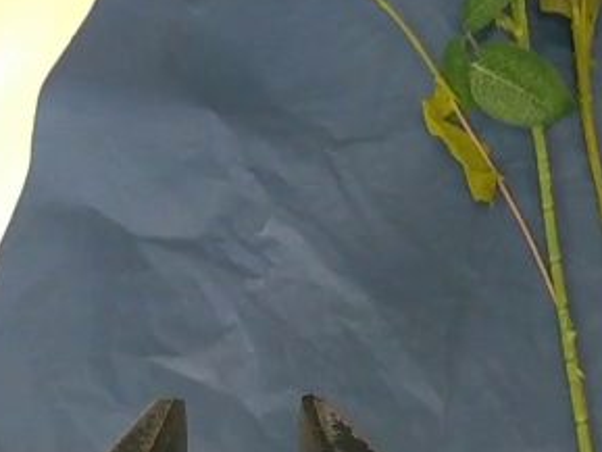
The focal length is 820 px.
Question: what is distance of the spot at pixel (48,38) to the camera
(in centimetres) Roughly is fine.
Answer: It's 52 cm away.

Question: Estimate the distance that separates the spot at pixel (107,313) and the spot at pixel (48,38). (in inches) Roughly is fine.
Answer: Around 8 in, point to point.

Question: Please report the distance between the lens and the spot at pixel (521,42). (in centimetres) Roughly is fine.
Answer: Close to 43 cm.

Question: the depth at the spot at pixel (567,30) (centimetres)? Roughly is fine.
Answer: About 44 cm.

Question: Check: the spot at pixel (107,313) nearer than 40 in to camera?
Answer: yes

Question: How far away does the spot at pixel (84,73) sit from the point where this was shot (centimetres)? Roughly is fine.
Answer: Its depth is about 49 cm.

